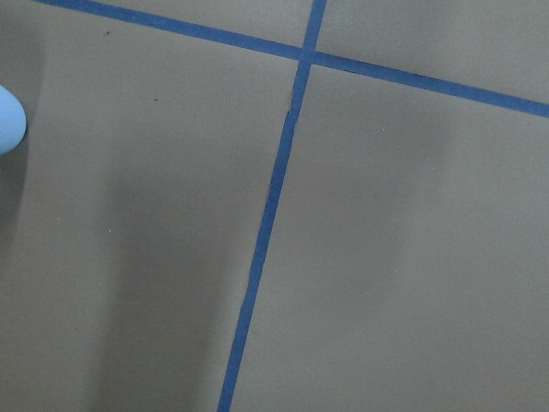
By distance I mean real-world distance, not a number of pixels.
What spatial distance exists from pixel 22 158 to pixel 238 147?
0.175 meters

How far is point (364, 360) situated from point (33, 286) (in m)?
0.277

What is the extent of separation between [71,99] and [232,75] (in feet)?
0.428

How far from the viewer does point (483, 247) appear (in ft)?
1.035

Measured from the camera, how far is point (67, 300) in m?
0.324

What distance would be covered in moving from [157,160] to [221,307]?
12.9 cm

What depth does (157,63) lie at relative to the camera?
31.5 centimetres

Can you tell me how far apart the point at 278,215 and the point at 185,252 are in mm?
81

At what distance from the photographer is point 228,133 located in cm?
31.6

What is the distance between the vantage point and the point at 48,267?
1.062 feet

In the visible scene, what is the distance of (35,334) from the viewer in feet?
1.069

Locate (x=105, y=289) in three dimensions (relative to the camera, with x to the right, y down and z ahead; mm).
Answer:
(-139, 69, 323)

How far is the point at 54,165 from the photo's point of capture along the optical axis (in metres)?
0.320

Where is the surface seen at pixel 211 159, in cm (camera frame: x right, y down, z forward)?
(-5.1, -3.6, 31.7)

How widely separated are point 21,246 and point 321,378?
267 millimetres

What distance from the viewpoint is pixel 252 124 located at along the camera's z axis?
0.315 m

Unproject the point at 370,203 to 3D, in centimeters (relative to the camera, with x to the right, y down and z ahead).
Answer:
(7.5, -0.1, 31.6)

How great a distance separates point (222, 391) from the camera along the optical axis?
12.78 inches
